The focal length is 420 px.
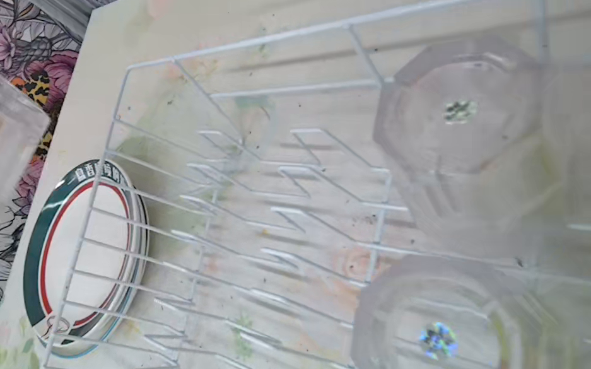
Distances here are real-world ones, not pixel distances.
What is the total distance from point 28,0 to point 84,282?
1.628ft

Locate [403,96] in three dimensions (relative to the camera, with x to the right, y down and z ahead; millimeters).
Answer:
(47, -39, 228)

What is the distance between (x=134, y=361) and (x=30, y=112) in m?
0.298

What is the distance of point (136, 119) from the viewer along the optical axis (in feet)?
1.699

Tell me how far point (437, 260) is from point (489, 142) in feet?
0.166

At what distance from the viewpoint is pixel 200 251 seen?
400 millimetres

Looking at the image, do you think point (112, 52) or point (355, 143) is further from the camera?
point (112, 52)

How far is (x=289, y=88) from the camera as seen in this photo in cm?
40.5

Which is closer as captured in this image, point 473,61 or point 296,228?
point 473,61

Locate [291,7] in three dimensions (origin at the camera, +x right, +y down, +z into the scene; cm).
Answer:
(-1.0, -16.4, 44.4)

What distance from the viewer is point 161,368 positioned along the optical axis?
0.381 metres

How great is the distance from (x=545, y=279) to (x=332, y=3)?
0.264 metres

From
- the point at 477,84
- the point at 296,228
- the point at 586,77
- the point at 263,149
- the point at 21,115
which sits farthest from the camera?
the point at 263,149

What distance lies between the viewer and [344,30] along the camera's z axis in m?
0.402

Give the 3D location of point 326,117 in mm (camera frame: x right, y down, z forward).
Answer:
(20, -53, 385)

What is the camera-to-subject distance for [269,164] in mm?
398

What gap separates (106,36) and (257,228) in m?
0.436

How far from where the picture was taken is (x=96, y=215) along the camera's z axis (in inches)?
18.09

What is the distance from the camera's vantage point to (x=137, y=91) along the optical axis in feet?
1.761

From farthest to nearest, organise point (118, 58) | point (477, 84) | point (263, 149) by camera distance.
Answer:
point (118, 58), point (263, 149), point (477, 84)

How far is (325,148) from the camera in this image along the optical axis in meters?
0.375

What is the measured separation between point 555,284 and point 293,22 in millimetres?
288

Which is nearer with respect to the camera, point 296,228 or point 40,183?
point 296,228
